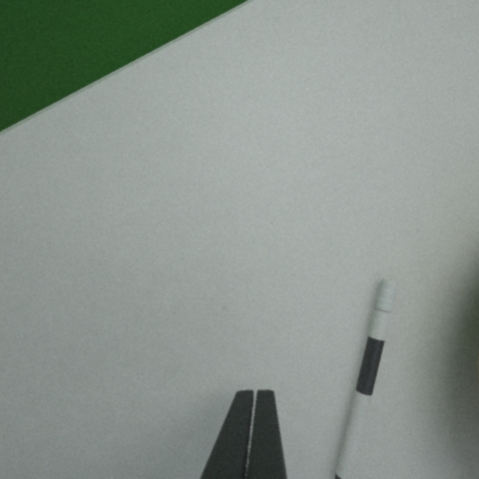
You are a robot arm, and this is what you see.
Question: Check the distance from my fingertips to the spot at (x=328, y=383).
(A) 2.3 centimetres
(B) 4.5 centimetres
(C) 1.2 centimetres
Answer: B

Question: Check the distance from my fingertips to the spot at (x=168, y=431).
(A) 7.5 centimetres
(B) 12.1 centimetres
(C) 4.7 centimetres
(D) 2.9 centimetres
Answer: C

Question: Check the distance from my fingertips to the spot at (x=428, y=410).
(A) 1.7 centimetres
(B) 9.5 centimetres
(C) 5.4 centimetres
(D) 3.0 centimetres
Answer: B

